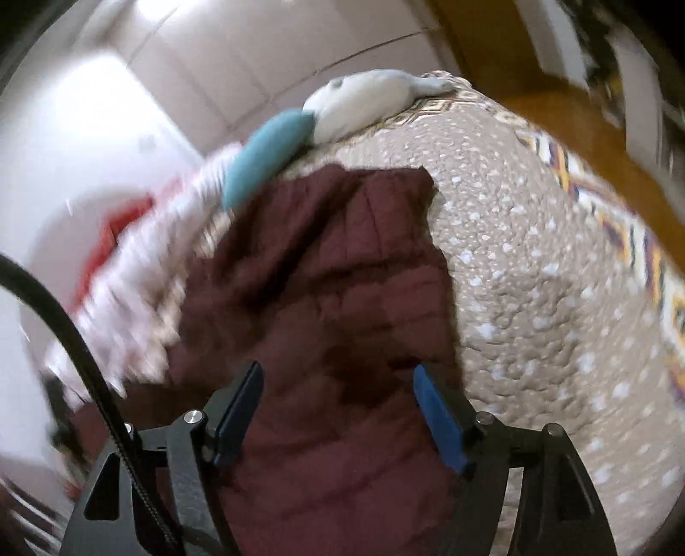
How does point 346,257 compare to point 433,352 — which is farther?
point 346,257

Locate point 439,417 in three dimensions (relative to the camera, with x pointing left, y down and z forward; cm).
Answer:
(-3.6, 4.3, 8.1)

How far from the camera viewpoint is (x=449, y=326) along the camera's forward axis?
20.3 centimetres

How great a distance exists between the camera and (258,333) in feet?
1.086

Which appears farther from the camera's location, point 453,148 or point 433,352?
point 453,148

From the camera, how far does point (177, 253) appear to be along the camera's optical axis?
80.4 centimetres

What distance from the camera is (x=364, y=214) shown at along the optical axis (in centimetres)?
29.3

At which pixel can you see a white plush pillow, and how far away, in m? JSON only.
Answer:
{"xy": [364, 102], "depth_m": 0.614}

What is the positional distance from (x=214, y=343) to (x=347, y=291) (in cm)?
23.9

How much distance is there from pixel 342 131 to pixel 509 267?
0.693 meters

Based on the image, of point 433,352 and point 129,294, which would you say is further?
point 129,294

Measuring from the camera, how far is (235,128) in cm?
175.5

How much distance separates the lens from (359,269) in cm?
27.6

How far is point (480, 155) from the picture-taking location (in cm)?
34.2

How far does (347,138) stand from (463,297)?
2.254ft

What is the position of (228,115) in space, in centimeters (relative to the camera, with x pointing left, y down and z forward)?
(90.4, -147.3, 164.7)

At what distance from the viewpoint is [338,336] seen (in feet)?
0.823

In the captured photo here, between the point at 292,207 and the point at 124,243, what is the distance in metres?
1.103
